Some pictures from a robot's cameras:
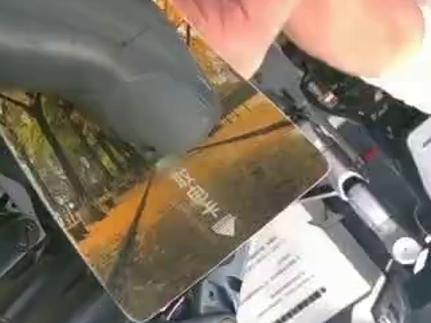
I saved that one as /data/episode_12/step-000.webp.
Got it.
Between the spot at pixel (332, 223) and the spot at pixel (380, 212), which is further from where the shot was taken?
The spot at pixel (332, 223).
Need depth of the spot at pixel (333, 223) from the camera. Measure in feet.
~20.0 feet.
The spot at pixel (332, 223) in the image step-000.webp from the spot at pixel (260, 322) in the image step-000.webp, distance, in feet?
~4.2 feet.
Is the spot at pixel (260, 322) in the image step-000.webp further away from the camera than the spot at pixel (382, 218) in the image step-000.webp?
Yes.
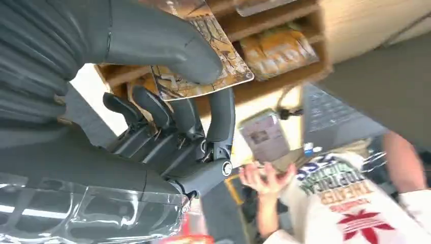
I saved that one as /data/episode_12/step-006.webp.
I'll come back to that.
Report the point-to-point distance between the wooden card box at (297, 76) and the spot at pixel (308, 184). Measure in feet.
~2.2 feet.
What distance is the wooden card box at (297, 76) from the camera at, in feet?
~0.8 feet.
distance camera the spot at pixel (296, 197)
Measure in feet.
~2.7 feet.
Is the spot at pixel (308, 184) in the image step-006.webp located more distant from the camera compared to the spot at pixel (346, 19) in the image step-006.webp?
Yes.
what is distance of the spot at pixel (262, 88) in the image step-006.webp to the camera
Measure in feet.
~0.8 feet.
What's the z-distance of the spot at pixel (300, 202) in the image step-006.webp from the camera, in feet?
~2.6 feet.
